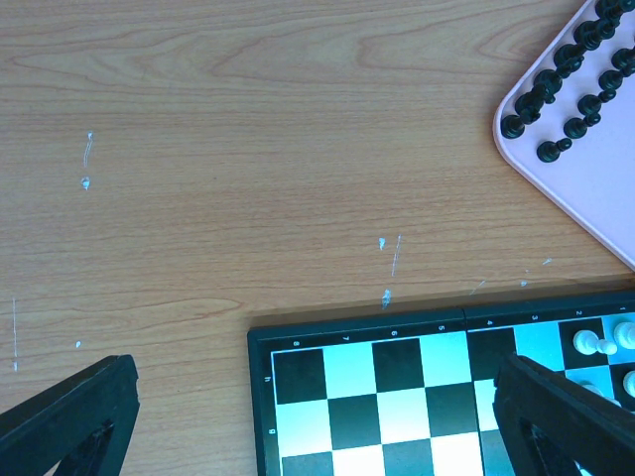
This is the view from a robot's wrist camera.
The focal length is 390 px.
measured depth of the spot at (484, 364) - 0.25 m
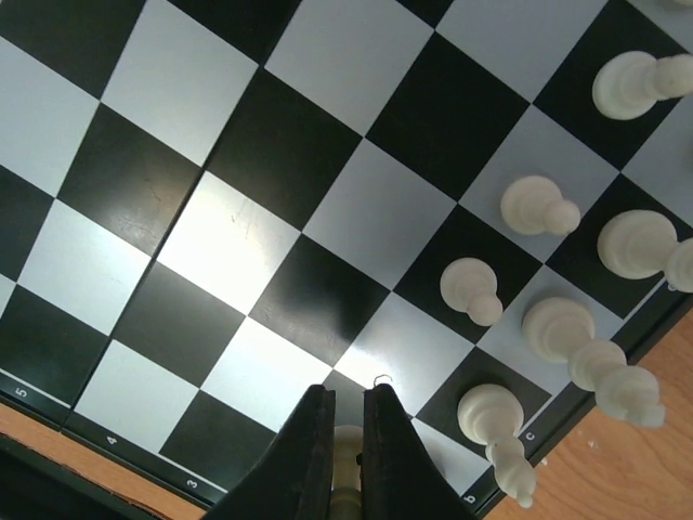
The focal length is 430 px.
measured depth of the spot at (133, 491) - 0.17 m
